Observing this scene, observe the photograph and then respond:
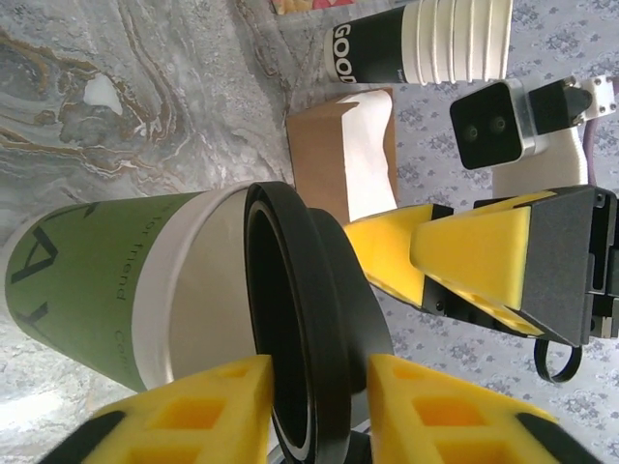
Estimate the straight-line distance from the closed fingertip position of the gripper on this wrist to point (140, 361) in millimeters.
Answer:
51

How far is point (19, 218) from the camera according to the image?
162mm

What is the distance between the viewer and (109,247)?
4.72 inches

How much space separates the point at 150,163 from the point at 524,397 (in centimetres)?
74.2

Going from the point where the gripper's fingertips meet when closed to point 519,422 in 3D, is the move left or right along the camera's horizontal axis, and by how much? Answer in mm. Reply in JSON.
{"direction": "right", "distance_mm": 32}

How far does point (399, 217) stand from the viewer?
0.20 meters

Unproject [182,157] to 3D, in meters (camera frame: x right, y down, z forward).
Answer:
(-0.086, -0.049, 0.247)

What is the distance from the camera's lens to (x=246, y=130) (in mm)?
309

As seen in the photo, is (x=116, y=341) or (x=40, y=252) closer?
(x=116, y=341)

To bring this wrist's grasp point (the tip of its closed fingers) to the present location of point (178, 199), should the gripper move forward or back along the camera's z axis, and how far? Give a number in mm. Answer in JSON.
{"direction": "forward", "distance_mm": 33}

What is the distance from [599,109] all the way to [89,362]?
25.0cm

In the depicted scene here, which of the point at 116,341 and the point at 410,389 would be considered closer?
the point at 410,389

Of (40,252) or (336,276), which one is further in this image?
(40,252)

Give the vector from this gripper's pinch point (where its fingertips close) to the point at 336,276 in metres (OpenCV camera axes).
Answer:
(0.005, -0.023, 0.009)

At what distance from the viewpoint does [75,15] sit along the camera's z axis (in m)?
0.18

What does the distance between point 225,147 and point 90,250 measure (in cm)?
17.8

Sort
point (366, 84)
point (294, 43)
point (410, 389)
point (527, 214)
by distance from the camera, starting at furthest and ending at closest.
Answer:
point (366, 84) > point (294, 43) > point (527, 214) > point (410, 389)

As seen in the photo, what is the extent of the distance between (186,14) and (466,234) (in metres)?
0.22

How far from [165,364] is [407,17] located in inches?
16.00

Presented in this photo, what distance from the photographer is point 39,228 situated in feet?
0.50

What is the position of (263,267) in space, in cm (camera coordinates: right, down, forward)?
(-1.7, 1.1, 12.5)

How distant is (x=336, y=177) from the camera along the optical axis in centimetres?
37.0

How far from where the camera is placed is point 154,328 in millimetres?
101

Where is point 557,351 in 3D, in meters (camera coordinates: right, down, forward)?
(0.406, 0.198, 0.627)

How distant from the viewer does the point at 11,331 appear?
0.530 ft

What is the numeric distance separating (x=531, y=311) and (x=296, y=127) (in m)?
0.28

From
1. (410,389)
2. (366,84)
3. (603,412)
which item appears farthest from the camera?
(603,412)
